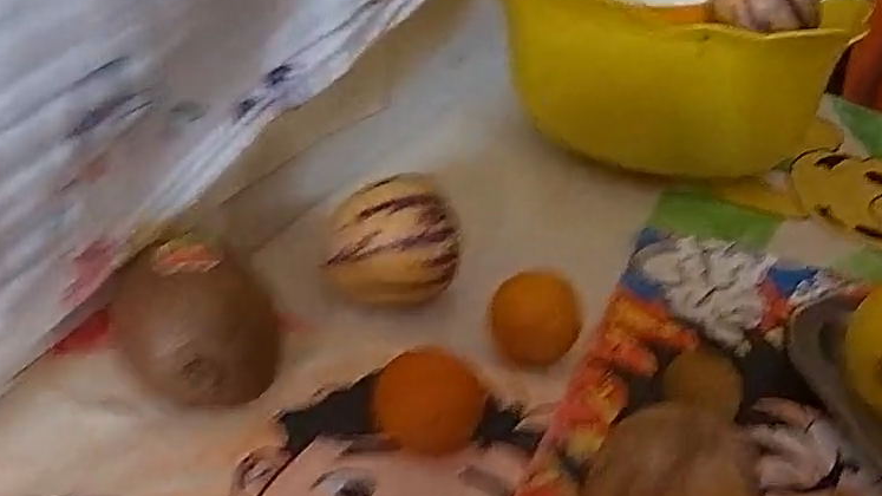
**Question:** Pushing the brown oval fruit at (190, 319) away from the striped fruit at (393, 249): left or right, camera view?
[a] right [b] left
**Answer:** b

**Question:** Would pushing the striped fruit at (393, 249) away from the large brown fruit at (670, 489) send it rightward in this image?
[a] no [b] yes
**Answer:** a

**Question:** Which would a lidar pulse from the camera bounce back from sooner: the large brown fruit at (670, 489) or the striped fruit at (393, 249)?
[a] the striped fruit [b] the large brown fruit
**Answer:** b

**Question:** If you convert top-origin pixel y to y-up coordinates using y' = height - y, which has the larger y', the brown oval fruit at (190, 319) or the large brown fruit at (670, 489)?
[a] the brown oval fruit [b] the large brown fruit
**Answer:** a

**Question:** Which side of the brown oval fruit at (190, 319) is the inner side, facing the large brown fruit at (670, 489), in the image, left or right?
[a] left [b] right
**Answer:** b

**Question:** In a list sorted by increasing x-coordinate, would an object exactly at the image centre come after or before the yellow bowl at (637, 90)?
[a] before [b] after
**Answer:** a

